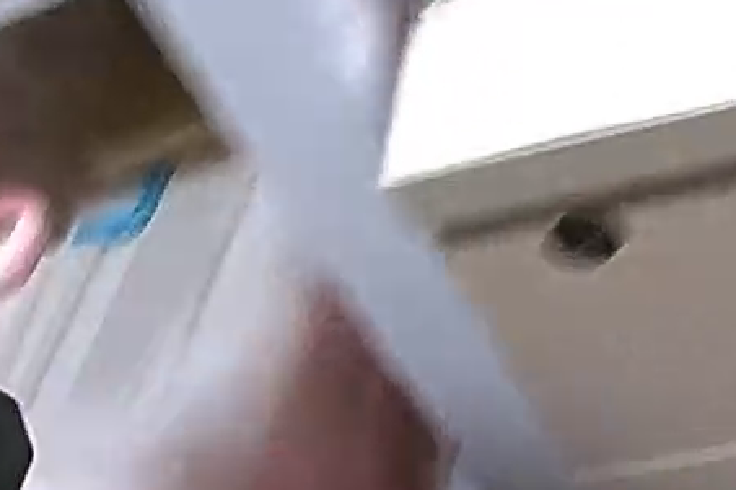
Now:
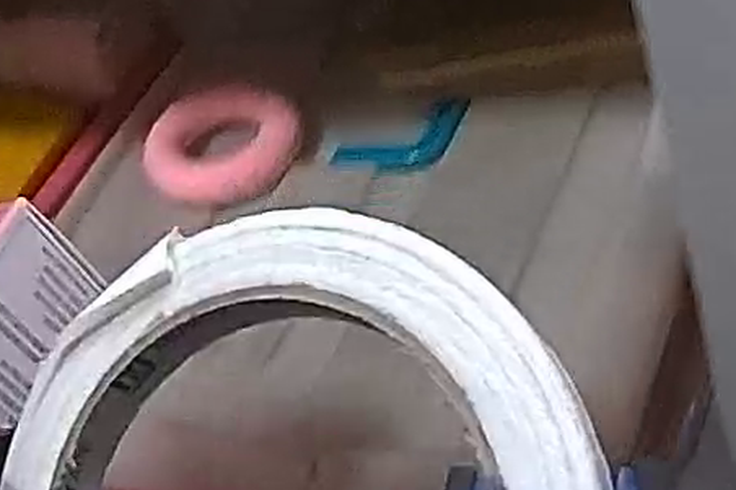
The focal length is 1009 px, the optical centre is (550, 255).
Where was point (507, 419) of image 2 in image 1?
moved
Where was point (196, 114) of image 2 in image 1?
out of view
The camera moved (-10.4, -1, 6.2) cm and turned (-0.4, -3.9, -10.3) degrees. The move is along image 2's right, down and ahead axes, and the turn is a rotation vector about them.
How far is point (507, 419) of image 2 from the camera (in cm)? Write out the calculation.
Match in image 1: it moved, so can't triangulate
Depth: about 13.1 cm
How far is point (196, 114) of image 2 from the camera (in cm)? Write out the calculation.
Match in image 1: out of view, so can't triangulate
Depth: about 40.5 cm
